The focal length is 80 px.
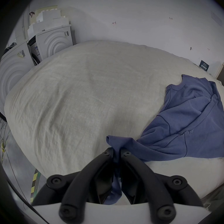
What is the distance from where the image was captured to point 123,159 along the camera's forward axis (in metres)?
0.077

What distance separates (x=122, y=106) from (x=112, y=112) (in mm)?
25

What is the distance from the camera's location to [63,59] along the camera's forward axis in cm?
39.4

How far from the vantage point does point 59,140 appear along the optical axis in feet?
0.444

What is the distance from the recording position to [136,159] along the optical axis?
7.4cm

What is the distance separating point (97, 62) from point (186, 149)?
0.407m

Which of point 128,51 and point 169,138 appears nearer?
point 169,138

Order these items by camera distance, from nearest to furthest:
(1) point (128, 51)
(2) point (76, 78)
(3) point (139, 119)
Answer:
(3) point (139, 119)
(2) point (76, 78)
(1) point (128, 51)

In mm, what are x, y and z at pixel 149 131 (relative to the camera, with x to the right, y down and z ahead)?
(65, 35, 132)

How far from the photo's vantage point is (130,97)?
0.627 ft

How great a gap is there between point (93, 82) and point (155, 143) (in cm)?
21.9

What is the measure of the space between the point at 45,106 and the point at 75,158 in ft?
0.556

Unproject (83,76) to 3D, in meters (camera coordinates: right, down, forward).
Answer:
(-0.096, -0.118, 0.251)

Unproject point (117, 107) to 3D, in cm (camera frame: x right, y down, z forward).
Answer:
(1.2, -1.0, 17.6)

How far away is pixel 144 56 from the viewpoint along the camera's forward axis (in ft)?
1.201

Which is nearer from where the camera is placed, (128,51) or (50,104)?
(50,104)

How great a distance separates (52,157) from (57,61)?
522 millimetres

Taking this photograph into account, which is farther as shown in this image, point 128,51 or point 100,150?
point 128,51

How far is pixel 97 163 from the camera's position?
0.070m

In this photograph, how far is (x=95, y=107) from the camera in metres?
0.177

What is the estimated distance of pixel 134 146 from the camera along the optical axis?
11.3 cm

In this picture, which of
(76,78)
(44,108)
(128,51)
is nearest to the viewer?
(44,108)

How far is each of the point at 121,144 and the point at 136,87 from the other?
6.27 inches
